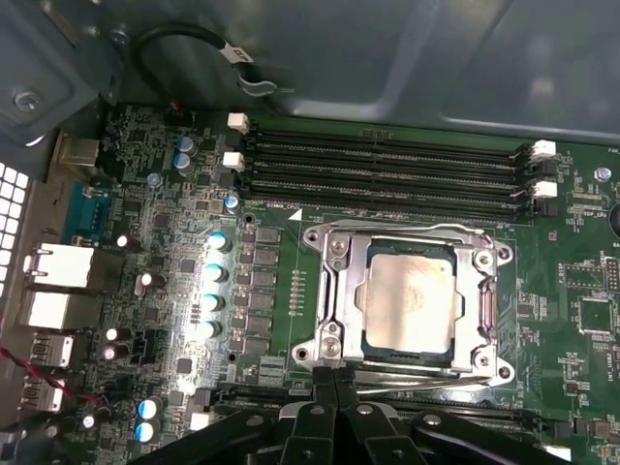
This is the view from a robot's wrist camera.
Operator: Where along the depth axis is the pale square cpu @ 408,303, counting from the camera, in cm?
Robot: About 17.5 cm from the camera.
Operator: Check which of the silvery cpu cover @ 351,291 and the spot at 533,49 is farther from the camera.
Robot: The silvery cpu cover @ 351,291 is further away.
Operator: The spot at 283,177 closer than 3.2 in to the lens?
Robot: no
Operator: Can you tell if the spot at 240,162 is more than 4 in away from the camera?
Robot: yes
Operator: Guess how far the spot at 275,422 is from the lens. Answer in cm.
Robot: 10.6 cm or so.
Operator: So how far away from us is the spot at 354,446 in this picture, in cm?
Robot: That's 9.8 cm.
